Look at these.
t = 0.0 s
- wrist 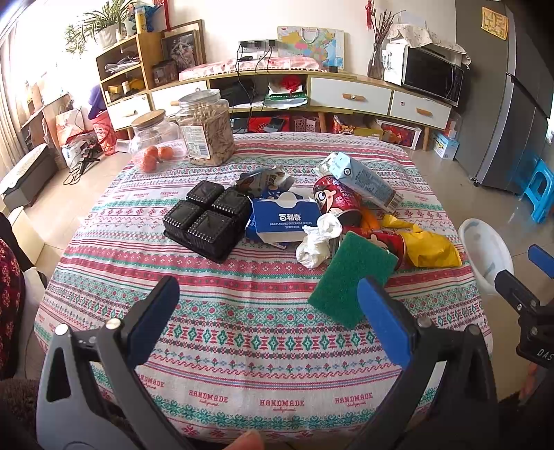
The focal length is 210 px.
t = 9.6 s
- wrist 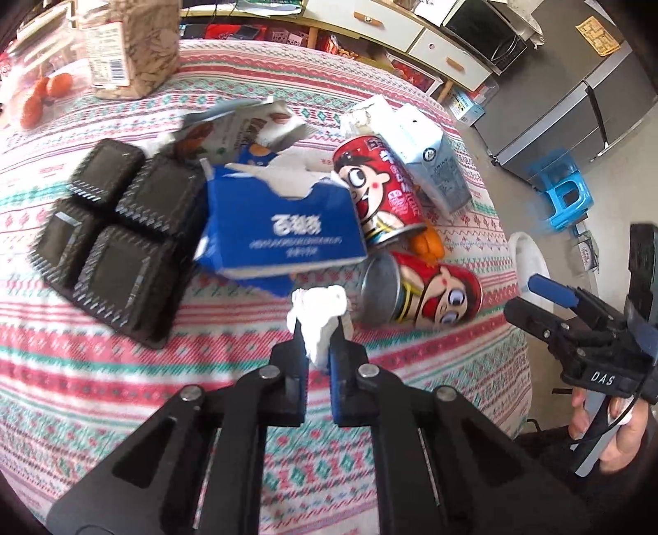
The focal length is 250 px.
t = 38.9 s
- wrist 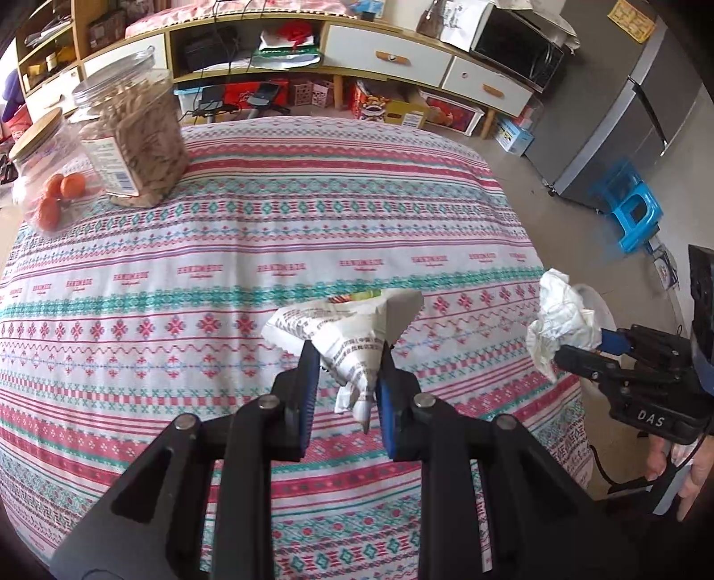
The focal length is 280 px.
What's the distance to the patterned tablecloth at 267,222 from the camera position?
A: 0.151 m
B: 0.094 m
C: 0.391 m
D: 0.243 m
D
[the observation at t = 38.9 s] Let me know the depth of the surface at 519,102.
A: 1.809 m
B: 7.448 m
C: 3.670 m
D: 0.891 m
D
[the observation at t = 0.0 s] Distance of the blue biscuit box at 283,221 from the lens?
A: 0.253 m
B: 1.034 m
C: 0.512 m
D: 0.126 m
A
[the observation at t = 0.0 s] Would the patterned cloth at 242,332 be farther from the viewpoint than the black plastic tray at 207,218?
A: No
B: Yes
A
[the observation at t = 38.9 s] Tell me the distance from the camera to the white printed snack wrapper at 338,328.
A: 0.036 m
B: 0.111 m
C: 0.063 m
B
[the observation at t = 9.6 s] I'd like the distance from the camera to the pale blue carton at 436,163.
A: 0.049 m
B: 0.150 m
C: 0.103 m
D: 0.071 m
B
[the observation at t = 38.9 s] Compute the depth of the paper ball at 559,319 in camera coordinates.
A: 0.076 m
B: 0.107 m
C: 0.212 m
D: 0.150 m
D
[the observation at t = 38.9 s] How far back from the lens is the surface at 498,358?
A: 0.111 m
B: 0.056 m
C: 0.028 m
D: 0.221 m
D
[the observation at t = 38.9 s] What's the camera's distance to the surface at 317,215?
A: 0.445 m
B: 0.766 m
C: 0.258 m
C
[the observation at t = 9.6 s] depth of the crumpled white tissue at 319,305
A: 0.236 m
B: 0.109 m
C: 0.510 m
B
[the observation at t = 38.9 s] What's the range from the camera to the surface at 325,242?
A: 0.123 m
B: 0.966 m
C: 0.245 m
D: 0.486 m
C
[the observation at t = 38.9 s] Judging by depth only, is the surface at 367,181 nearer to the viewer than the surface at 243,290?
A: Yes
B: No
B
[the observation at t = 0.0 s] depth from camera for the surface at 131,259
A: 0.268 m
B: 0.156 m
A
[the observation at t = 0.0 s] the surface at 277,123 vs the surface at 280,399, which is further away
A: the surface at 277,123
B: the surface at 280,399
A
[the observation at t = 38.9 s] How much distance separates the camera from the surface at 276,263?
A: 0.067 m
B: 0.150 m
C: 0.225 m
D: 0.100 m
C
